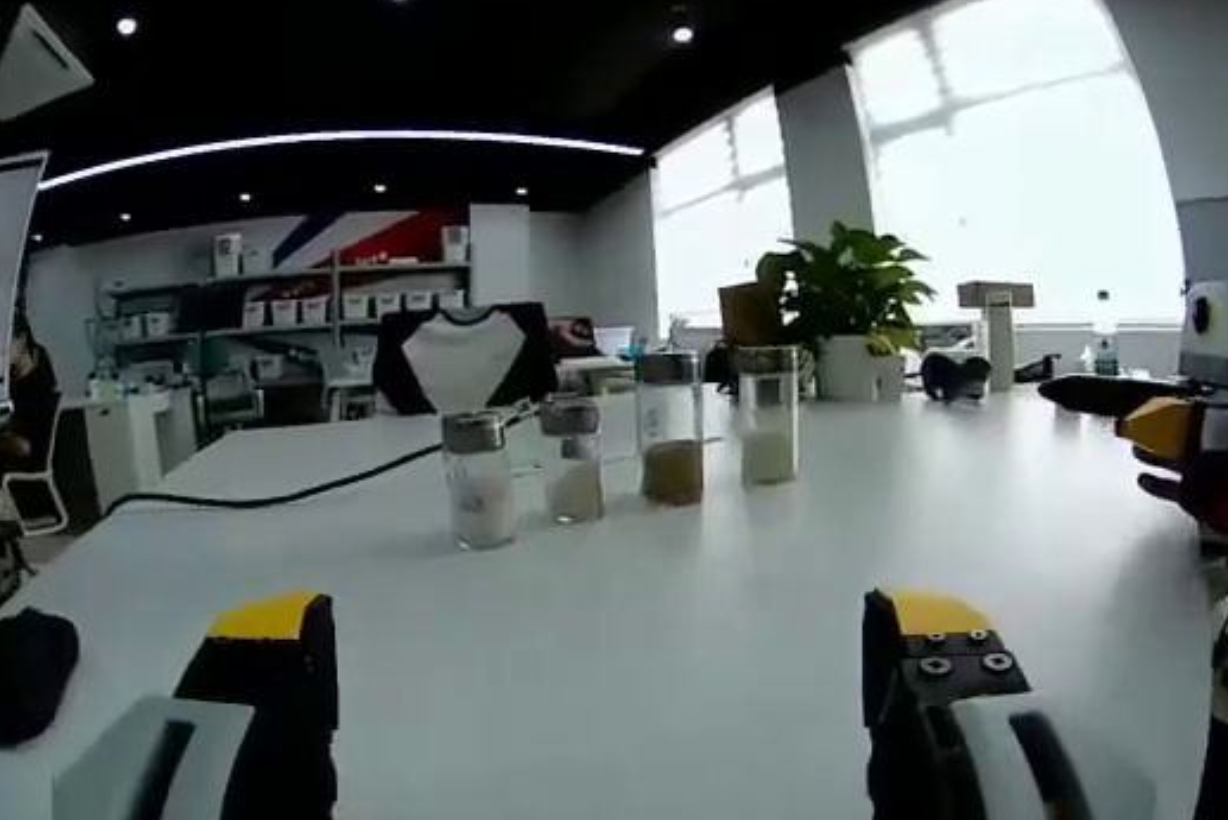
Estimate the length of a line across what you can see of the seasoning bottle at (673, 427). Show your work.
True size ~ 5.1 cm
Opposite edges: (637, 427), (701, 427)
Size in the image = 701 - 637 = 64 px
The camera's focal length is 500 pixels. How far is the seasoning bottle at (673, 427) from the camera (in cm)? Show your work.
Depth = focal length * true size / size in the image = 500 * 5.1 / 64 = 39.8 cm
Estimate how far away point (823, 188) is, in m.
2.660
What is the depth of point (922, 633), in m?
0.069
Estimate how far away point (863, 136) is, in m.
2.323
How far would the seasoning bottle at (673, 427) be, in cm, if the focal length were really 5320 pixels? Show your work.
Depth = focal length * true size / size in the image = 5320 * 5.1 / 64 = 423.9 cm
